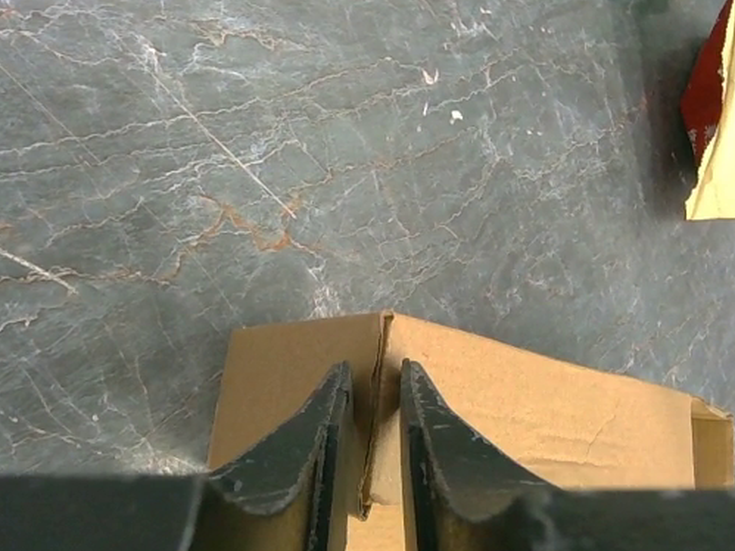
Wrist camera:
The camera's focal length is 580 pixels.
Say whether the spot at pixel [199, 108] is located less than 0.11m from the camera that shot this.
no
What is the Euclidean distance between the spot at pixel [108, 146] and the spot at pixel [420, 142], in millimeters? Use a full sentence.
Taking depth into account, the spot at pixel [108, 146] and the spot at pixel [420, 142] are 150mm apart.
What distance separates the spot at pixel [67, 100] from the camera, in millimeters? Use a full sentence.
The distance from the camera to the spot at pixel [67, 100] is 194mm.
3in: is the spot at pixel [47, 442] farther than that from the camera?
yes
